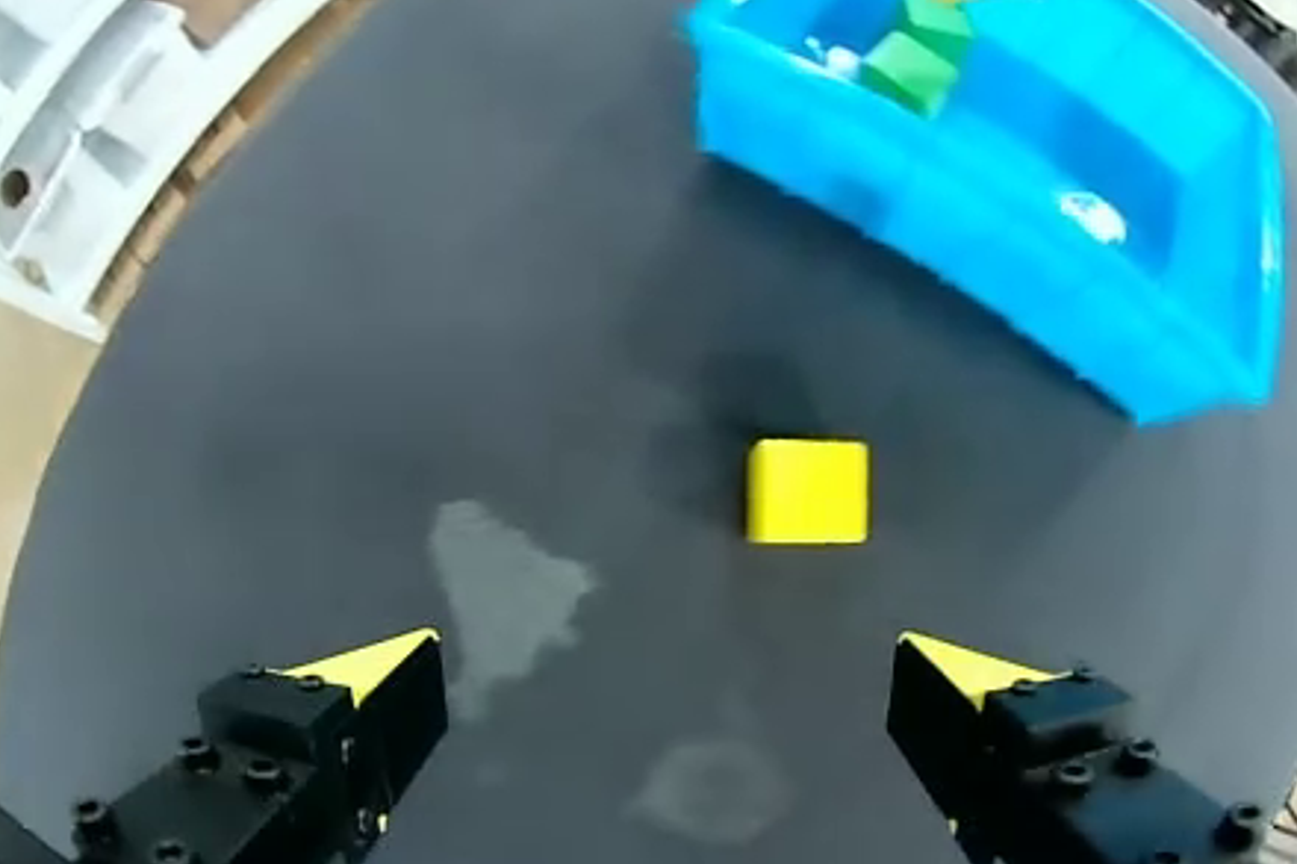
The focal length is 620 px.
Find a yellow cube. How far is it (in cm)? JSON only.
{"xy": [809, 485], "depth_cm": 17.5}
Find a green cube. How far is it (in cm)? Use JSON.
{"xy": [915, 78], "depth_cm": 19.9}
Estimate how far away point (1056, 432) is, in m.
0.21
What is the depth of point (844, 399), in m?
0.21
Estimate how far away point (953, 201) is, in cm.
17.1
